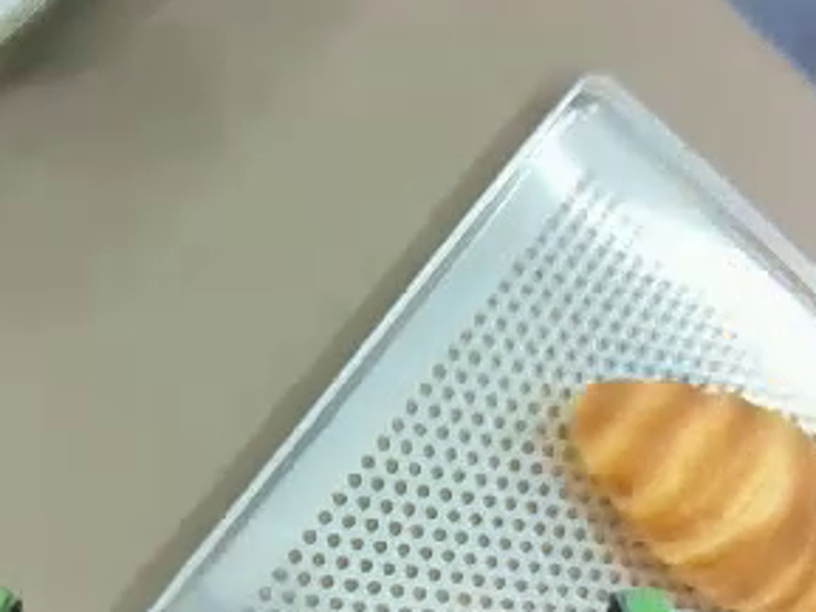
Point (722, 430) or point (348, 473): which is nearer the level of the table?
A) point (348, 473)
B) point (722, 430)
A
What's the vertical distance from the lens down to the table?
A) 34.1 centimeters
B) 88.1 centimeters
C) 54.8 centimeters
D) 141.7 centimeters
A
